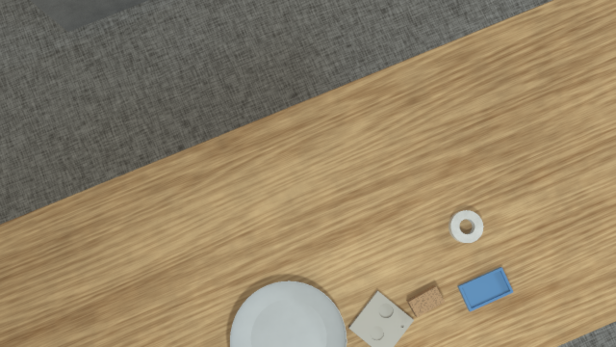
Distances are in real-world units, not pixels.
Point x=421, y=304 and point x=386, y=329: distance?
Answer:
0.09 m
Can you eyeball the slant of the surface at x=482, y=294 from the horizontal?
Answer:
0 deg
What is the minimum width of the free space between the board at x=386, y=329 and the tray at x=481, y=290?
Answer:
0.11 m
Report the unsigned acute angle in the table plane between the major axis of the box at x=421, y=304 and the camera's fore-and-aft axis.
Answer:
62 deg
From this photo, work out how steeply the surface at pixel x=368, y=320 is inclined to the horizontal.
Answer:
0 deg
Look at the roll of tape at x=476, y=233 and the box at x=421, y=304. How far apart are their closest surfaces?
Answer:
0.10 m
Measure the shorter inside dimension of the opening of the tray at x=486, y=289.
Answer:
0.05 m
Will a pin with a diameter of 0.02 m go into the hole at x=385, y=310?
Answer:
Yes
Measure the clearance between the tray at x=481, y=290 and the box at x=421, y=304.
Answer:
0.04 m
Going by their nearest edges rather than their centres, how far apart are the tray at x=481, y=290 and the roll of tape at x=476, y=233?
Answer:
0.07 m
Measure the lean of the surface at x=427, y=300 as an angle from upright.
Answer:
90 deg
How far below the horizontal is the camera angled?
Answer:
84 deg
